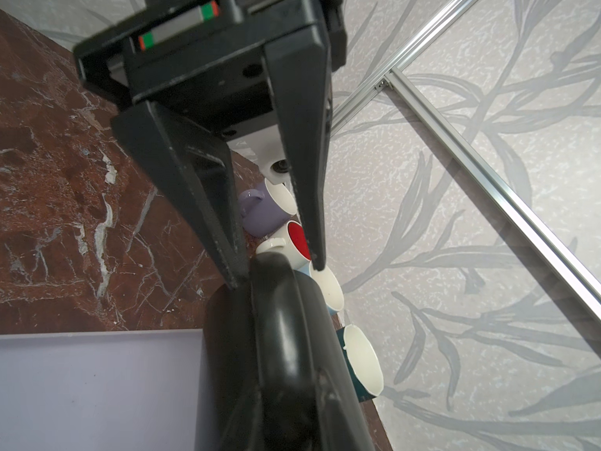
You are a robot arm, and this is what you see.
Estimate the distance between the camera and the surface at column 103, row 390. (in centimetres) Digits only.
20.6
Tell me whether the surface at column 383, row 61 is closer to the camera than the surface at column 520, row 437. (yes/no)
No.
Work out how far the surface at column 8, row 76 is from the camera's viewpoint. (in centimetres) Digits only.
29.1
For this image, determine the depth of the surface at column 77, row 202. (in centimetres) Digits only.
27.6
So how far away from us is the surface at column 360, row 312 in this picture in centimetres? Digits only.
62.3
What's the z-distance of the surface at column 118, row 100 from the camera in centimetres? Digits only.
10.8
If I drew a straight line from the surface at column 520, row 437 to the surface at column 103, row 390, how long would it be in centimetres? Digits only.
59.3
